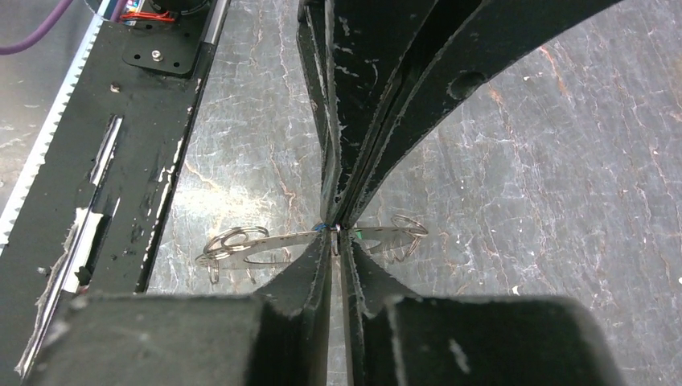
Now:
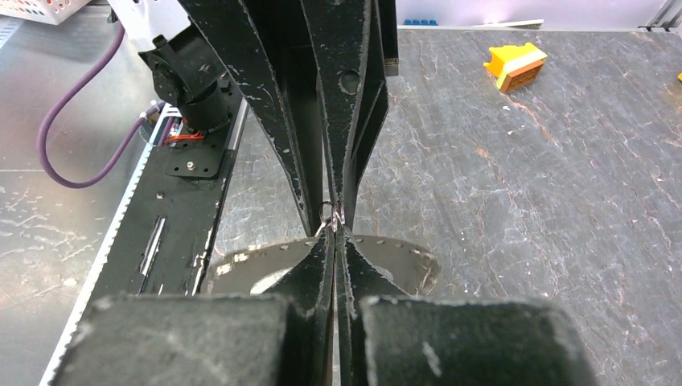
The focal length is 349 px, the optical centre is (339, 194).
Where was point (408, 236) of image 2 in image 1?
[407, 177]
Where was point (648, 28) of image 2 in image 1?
out of view
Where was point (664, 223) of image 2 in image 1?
[650, 196]
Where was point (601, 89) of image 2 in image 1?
[623, 46]
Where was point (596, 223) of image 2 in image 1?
[590, 188]
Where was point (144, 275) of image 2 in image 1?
[95, 185]
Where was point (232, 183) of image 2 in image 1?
[209, 87]
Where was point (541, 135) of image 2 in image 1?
[557, 87]
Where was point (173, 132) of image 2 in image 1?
[131, 6]
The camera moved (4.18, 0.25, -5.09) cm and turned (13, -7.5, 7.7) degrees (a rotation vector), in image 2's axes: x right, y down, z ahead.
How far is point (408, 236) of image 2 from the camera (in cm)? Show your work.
In image 1: (407, 177)
Lens distortion: small
Corrected for the turn = (407, 177) rotated by (-13, 7.5, -7.7) degrees = (460, 245)
Parallax in x = 460 - 408 = 52 px
Pixels from centre = 460 - 339 = 121 px
Depth = (focal length · move right - pixels from centre · move ahead) / parallax = (349 · 4.18 - 121 · (-5.09)) / 52 = (1458.82 - (-615.89)) / 52 = 2074.71 / 52 = 39.9 cm
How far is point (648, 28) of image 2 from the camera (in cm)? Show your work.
In image 1: out of view, so can't triangulate
Depth ≈ 62.6 cm
